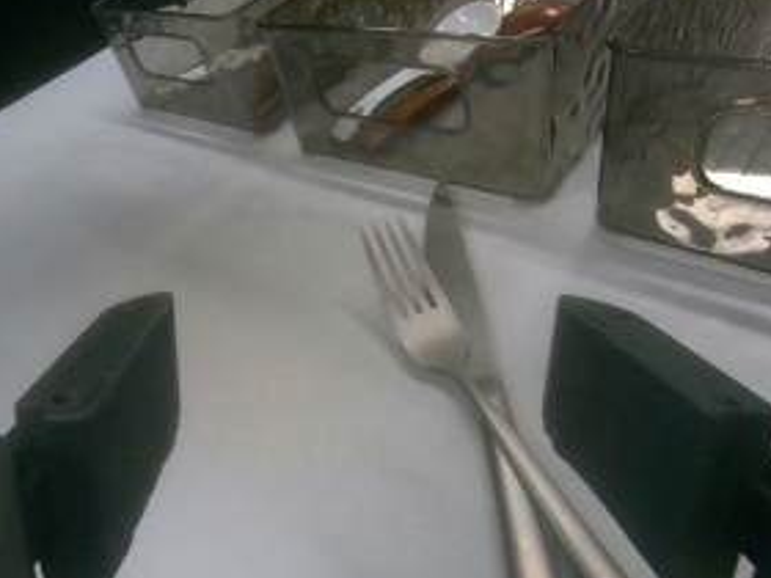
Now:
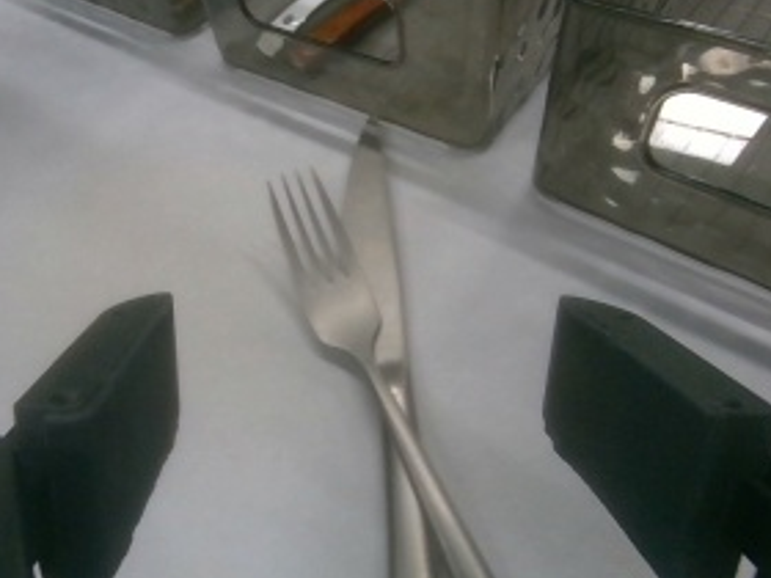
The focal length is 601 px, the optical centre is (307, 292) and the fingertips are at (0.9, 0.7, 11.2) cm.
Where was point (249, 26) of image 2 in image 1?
[327, 115]
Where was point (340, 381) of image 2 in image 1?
[437, 398]
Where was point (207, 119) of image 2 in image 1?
[291, 196]
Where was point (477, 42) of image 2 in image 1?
[534, 106]
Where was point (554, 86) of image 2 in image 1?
[609, 134]
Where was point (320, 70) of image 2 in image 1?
[392, 146]
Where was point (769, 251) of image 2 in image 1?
out of view
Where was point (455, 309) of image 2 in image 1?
[539, 331]
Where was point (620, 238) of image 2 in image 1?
[689, 262]
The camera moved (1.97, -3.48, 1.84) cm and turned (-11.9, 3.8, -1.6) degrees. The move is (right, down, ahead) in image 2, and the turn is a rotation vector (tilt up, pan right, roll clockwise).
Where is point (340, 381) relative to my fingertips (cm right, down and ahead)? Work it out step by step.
Same point in image 1: (437, 398)
Lens distortion: small
Without the rotation = (437, 398) rotated by (11.9, -3.8, 1.6) degrees = (393, 274)
Disparity in y = 274 - 381 = -107 px
Pixels from centre = 274 - 292 = -18 px
Depth = (focal length × move down - pixels from centre × move ahead) / disparity = (601 × (-3.48) - (-18) × 1.84) / (-107) = (-2091.48 - (-33.12)) / (-107) = -2058.36 / (-107) = 19.2 cm
Right of the camera = (x - centre x) × depth / focal length = (340 - 307) × 19.2 / 601 = 1.1 cm
Down from the camera = (y - centre y) × depth / focal length = (381 - 292) × 19.2 / 601 = 2.8 cm
Offset = (right, down, depth) - fingertips = (1.1, 2.8, 19.2) - (0.9, 0.7, 11.2) = (0.2, 2.1, 8.0) cm
Would the fingertips close on that exact spot? no
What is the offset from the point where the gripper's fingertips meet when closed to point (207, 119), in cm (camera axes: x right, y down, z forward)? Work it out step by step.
Same point in image 1: (291, 196)
Lens distortion: small
Without the rotation = (291, 196) rotated by (11.9, -3.8, 1.6) degrees = (253, 60)
Disparity in y = 60 - 119 = -59 px
Pixels from centre = 60 - 292 = -232 px
Depth = (focal length × move down - pixels from centre × move ahead) / disparity = (601 × (-3.48) - (-232) × 1.84) / (-59) = (-2091.48 - (-426.88)) / (-59) = -1664.6 / (-59) = 28.2 cm
Right of the camera = (x - centre x) × depth / focal length = (207 - 307) × 28.2 / 601 = -4.7 cm
Down from the camera = (y - centre y) × depth / focal length = (119 - 292) × 28.2 / 601 = -8.1 cm
Offset = (right, down, depth) - fingertips = (-4.7, -8.1, 28.2) - (0.9, 0.7, 11.2) = (-5.6, -8.8, 17.0) cm
Would the fingertips close on that exact spot? no
